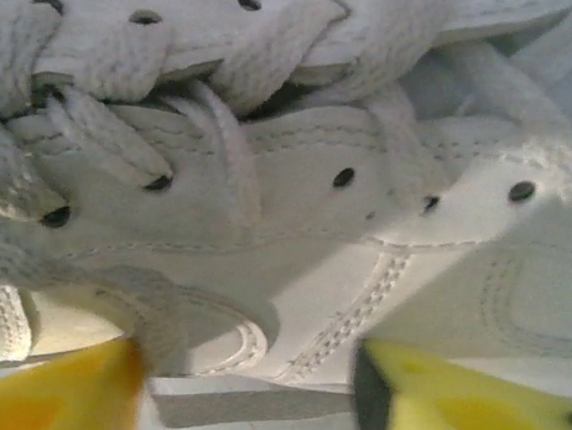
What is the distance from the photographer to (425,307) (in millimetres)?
90

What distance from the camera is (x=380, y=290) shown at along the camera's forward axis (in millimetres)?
86

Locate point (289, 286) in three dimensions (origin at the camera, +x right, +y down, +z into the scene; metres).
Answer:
(0.000, 0.012, 0.083)

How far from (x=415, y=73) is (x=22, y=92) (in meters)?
0.056

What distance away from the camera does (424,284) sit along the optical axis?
8.6cm

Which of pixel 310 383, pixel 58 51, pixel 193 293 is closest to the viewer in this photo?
pixel 58 51

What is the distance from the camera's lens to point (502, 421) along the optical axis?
0.074m

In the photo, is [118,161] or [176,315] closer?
[118,161]

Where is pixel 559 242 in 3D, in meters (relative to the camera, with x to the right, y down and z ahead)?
(0.044, 0.004, 0.083)

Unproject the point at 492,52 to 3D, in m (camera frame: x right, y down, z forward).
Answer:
(0.031, -0.025, 0.075)

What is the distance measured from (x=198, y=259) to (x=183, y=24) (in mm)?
34

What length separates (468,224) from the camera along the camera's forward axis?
80 millimetres

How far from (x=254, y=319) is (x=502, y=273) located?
0.140 ft

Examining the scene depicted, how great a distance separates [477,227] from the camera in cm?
8.0

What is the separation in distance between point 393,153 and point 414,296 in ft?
0.096

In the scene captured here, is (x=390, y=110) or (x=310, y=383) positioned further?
(x=310, y=383)

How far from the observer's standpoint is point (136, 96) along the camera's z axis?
0.060 metres

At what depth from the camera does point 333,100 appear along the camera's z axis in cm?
6.8

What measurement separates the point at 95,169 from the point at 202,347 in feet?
0.139

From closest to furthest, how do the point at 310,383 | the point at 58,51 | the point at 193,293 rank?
the point at 58,51 → the point at 193,293 → the point at 310,383

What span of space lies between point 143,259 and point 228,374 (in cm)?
3.7

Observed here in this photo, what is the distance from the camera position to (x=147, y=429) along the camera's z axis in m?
0.156
